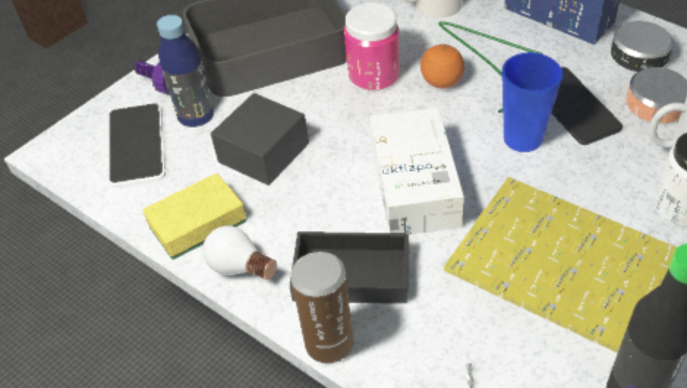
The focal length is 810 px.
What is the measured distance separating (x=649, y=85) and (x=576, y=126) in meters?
0.118

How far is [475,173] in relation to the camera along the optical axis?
1040mm

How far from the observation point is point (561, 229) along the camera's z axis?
3.137 ft

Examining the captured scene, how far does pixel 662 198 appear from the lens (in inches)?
37.48

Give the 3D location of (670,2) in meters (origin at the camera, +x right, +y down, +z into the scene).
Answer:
(1.077, -0.634, 2.627)

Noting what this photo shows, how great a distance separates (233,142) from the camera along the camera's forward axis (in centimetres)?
102.7

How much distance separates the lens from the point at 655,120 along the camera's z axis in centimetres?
98.6

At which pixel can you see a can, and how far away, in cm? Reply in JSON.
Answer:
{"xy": [656, 92], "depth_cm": 106.9}

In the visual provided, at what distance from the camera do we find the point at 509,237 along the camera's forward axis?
953 millimetres

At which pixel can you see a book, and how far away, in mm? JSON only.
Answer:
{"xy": [560, 261], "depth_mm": 924}

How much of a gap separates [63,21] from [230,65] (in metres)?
1.705

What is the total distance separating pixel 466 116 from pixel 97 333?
1167 mm

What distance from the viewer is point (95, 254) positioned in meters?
2.076

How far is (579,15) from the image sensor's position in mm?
1183

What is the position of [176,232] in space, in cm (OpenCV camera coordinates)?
(-19.1, 4.5, 96.2)
